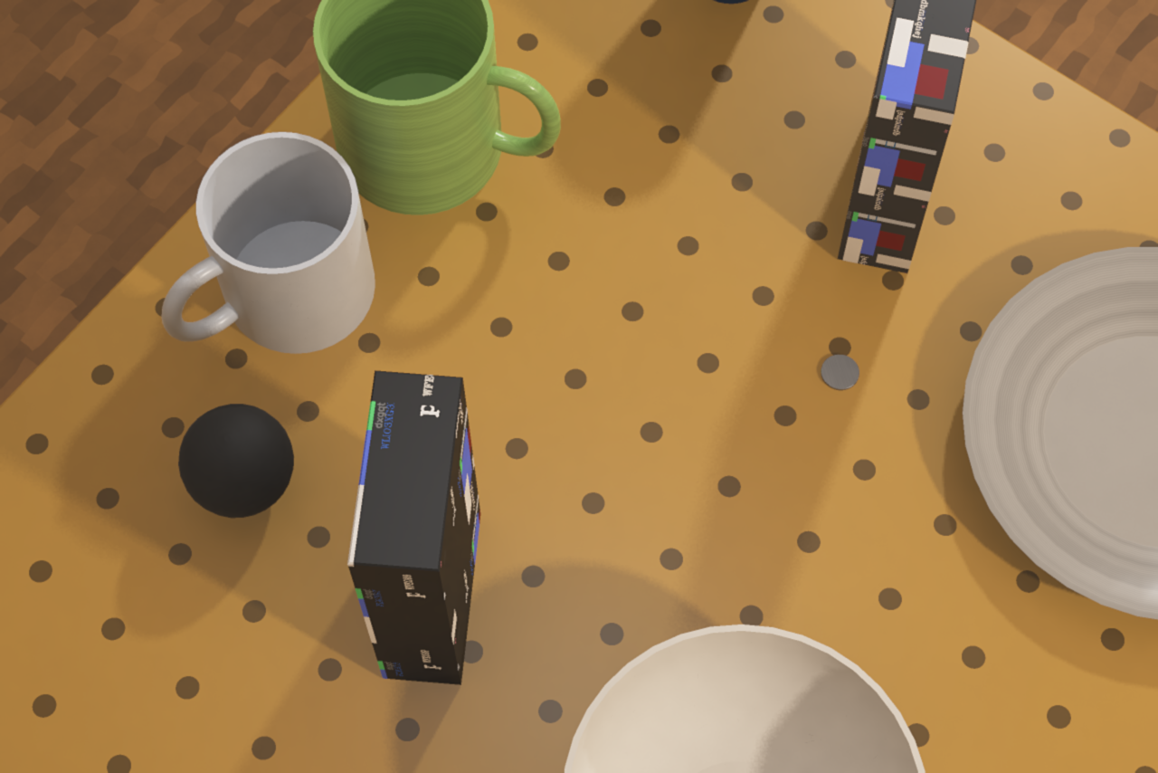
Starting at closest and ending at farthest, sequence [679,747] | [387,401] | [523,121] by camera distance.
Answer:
[387,401] < [679,747] < [523,121]

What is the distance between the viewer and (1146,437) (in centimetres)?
109.2

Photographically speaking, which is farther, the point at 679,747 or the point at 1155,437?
the point at 1155,437

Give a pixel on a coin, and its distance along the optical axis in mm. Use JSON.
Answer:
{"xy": [840, 372], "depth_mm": 1110}

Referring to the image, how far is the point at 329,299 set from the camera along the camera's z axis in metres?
1.077

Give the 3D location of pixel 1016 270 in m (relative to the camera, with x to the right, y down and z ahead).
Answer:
(0.232, -0.062, 1.137)

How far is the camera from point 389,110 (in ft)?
3.466

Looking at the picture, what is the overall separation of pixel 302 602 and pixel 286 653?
0.027 metres

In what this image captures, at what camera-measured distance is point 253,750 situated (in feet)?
3.384

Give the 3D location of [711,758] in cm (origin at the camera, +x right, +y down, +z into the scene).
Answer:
(6.3, 17.8, 102.4)

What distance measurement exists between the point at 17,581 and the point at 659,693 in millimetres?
327

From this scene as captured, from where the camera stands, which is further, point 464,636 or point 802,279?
point 802,279

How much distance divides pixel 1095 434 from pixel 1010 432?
46mm

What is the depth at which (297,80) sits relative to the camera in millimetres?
2032

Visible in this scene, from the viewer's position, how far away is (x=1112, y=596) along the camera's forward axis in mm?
1041

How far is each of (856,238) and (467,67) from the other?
0.231 m

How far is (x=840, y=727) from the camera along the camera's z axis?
100.9 cm

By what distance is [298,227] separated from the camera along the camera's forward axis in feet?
3.756

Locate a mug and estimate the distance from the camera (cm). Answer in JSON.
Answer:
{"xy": [280, 226], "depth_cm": 114.5}
